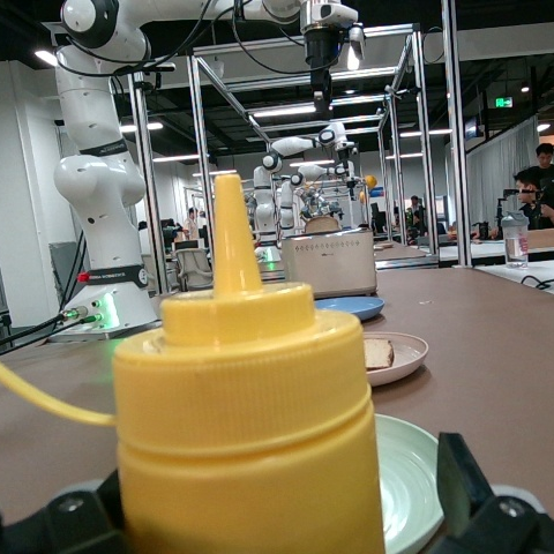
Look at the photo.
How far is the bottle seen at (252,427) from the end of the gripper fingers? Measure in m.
0.085
